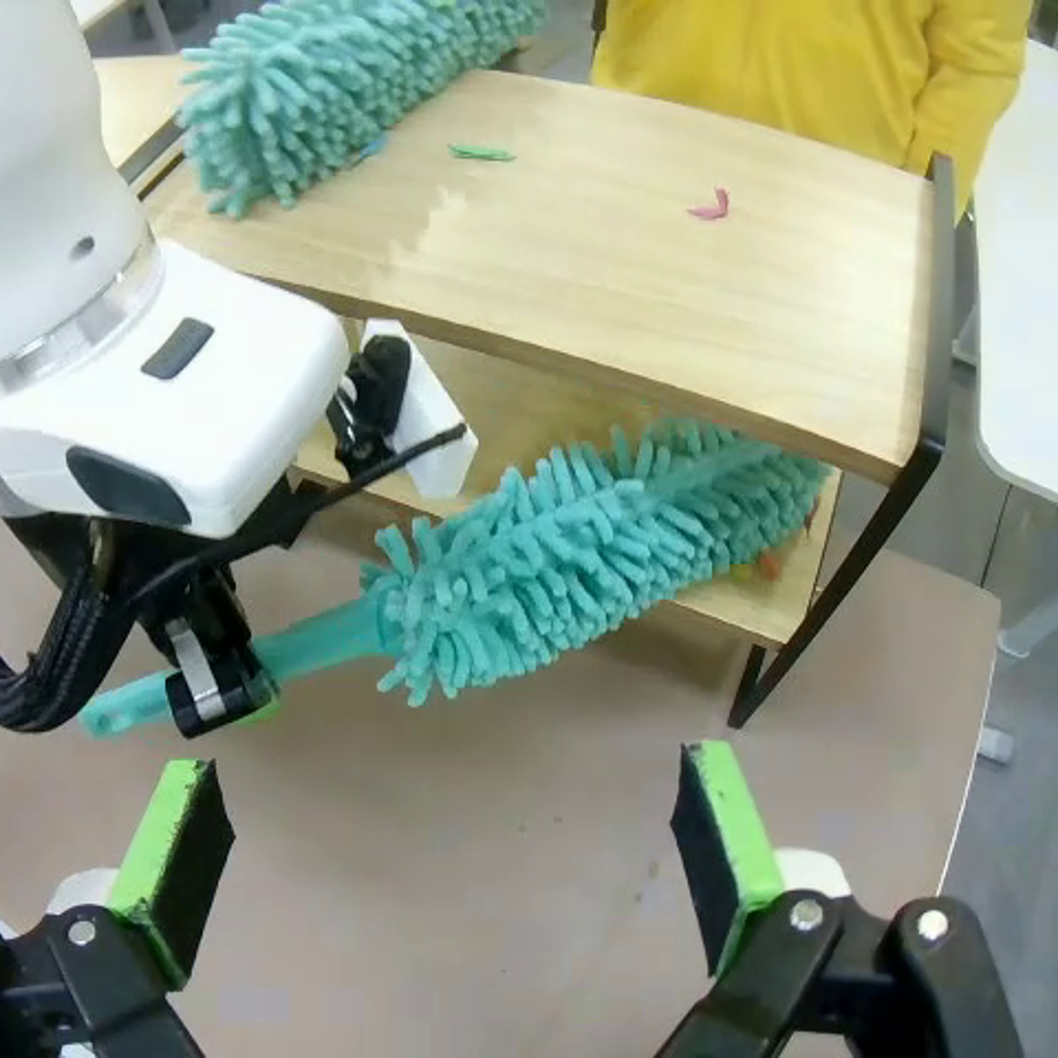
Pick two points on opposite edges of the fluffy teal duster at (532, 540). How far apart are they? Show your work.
Physical size ≈ 8.8 cm
Edge pixels: (503, 478), (581, 644)
Size in the image = √((581 − 503)² + (644 − 478)²) = 183 px
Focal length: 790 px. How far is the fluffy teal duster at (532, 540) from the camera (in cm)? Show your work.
Distance from the camera = focal length × physical size / size in the image = 790 × 8.8 / 183 = 38.0 cm
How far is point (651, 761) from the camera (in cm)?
54.9
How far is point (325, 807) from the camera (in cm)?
56.8
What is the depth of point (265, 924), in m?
0.531
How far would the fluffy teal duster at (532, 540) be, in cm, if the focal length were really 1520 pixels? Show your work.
Distance from the camera = focal length × physical size / size in the image = 1520 × 8.8 / 183 = 73.1 cm
